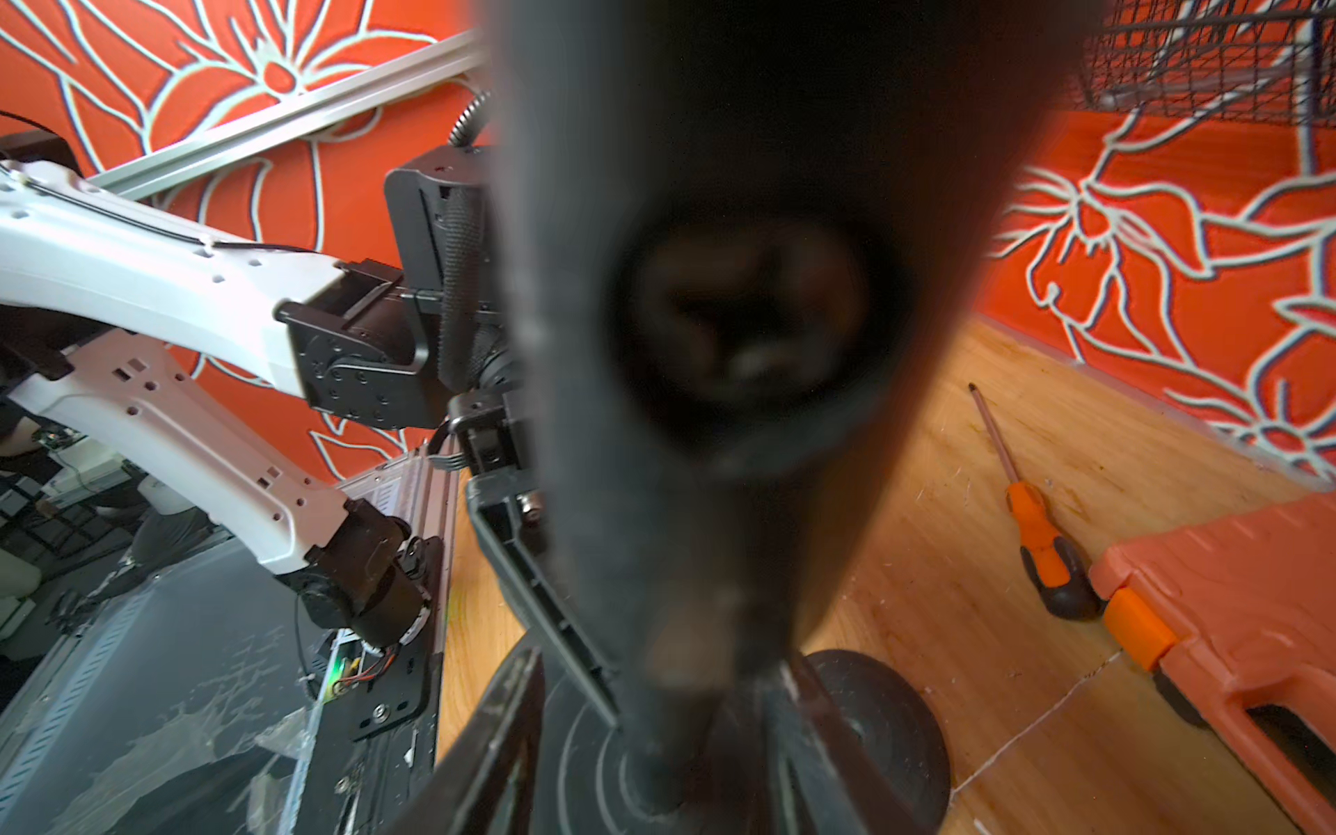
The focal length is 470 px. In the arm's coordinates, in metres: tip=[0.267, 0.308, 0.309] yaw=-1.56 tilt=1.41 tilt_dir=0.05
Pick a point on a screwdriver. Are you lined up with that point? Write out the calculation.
Screwdriver: at (1051, 558)
Spot straight below the gripper: below the image
Error right in the image ≈ 0.234 m
Error up in the image ≈ 0.170 m
Image right, in the arm's axes = (cos(yaw), sin(yaw)) = (cos(-1.56), sin(-1.56)) = (0.011, -1.000)
Image up, in the arm's axes = (-sin(yaw), cos(yaw)) = (1.000, 0.011)
Move = error right × image right + error up × image up = 0.234 × (0.011, -1.000) + 0.170 × (1.000, 0.011) = (0.173, -0.232) m
Goal = tip + move = (0.267, 0.308) + (0.173, -0.232) = (0.440, 0.076) m
Length of the move = √(0.173² + (-0.232)²) = 0.289 m
Lined up (within 0.02 m)? 0.289 ≥ 0.02, so no
